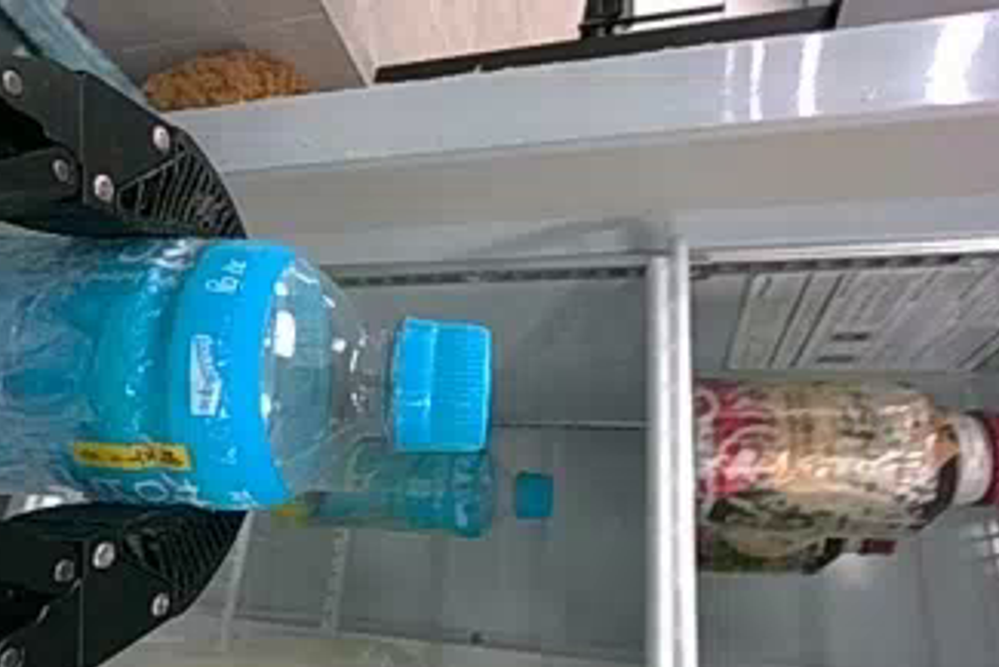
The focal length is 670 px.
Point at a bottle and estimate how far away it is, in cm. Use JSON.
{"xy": [158, 373], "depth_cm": 13.6}
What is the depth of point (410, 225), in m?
0.312
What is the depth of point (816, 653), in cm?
51.5
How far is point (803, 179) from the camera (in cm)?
25.1
